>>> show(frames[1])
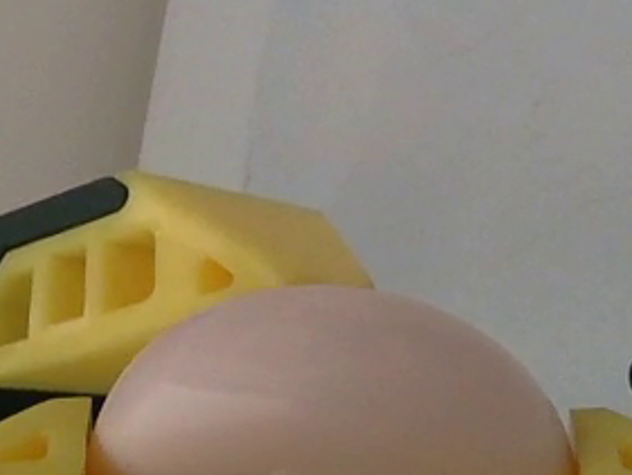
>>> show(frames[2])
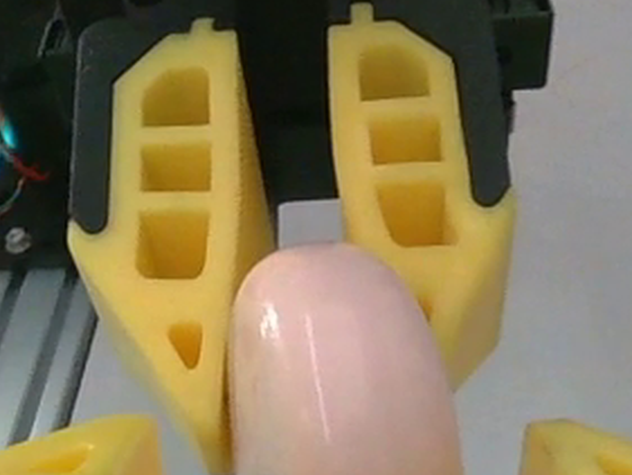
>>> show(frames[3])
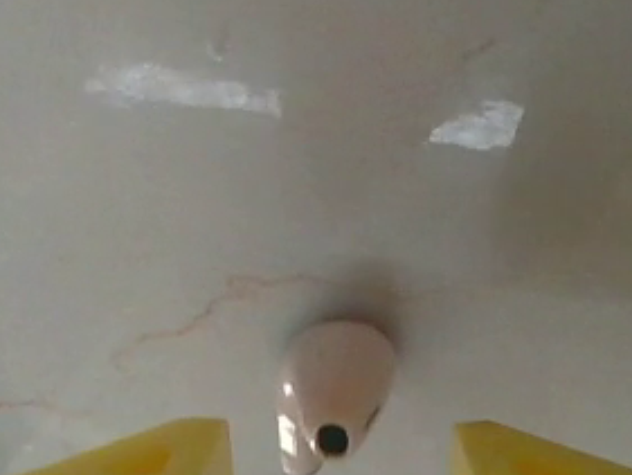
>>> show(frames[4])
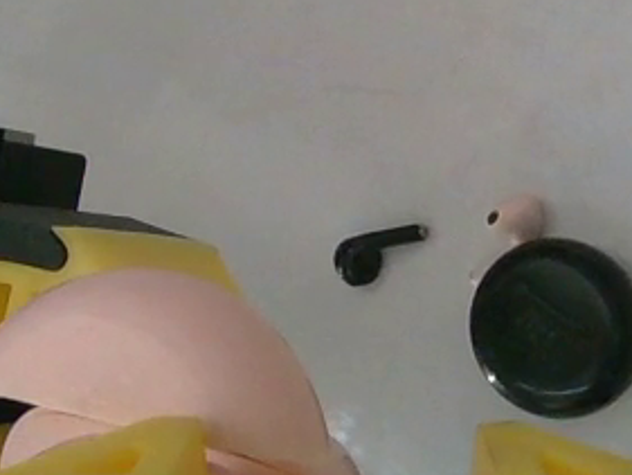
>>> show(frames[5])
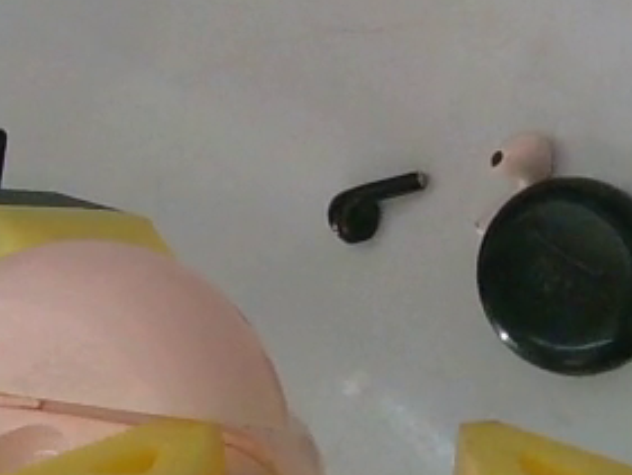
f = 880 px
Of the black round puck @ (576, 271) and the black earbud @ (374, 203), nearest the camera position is the black round puck.
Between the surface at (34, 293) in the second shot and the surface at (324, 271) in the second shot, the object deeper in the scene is the surface at (34, 293) in the second shot.
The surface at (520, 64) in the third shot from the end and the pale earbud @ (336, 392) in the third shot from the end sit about 4 centimetres from each other.
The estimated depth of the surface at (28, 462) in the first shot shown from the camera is 8 centimetres.
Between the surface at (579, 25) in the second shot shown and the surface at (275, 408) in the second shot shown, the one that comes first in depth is the surface at (275, 408) in the second shot shown.
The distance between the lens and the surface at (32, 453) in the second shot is 8 centimetres.
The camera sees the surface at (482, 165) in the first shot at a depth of 34 centimetres.
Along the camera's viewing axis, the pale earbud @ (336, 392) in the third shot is 11 centimetres out.
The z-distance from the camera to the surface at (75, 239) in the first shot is 13 centimetres.
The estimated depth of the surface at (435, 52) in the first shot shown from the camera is 38 centimetres.
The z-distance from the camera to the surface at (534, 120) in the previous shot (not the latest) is 27 centimetres.
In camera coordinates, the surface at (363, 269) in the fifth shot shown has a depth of 28 centimetres.
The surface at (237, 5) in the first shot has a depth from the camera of 56 centimetres.
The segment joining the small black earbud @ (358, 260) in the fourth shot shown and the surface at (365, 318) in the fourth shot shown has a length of 2 centimetres.
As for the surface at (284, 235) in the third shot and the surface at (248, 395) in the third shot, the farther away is the surface at (248, 395) in the third shot.
